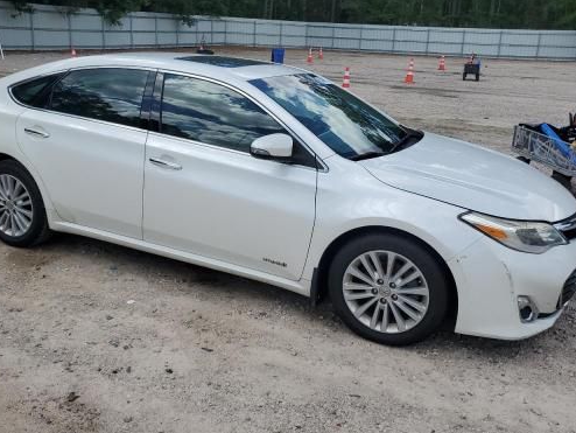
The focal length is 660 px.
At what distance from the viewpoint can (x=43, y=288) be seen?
457 centimetres

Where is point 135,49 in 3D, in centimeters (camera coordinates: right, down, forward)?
(-930, -1019, 4014)

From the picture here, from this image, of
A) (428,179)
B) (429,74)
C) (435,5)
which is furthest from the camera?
(435,5)

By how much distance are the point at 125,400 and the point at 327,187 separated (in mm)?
1686

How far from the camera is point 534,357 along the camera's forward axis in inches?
158

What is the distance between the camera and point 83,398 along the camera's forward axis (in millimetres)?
3341

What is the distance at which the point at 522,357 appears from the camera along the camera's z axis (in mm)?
4013

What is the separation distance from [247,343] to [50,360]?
3.72ft

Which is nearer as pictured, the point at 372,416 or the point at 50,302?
the point at 372,416

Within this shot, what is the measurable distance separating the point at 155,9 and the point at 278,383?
44.8m

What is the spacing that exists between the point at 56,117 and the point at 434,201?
285 cm

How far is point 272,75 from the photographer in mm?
4777

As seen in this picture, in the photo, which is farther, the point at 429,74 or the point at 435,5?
the point at 435,5

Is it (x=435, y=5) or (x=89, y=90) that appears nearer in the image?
(x=89, y=90)

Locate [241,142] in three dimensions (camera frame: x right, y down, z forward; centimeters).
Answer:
(-30, -48, 431)

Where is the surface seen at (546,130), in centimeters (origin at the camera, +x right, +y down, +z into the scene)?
(313, -105, 812)

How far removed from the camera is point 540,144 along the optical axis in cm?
801

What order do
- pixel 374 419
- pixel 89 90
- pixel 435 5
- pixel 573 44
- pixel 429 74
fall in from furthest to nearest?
1. pixel 435 5
2. pixel 573 44
3. pixel 429 74
4. pixel 89 90
5. pixel 374 419

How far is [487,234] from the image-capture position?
3731 mm

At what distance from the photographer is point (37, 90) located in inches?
199

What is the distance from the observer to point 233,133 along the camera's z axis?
4.35 metres

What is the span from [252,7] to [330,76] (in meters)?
53.4

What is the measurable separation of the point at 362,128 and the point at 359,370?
1.78 metres
